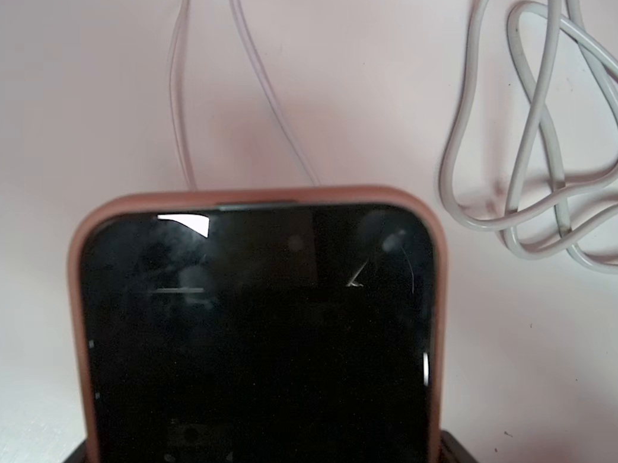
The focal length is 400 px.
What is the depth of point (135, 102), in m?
0.214
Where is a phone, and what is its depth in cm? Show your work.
Position in the image: (257, 366)
Edge pixels: (79, 385), (441, 384)
Apparent size = sqrt((441 - 79)^2 + (385 - 384)^2) = 362 px
Actual size ≈ 7.3 cm
Depth = focal length * actual size / apparent size = 400 * 7.3 / 362 = 8.1 cm
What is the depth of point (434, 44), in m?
0.276
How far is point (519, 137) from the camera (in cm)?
28.5
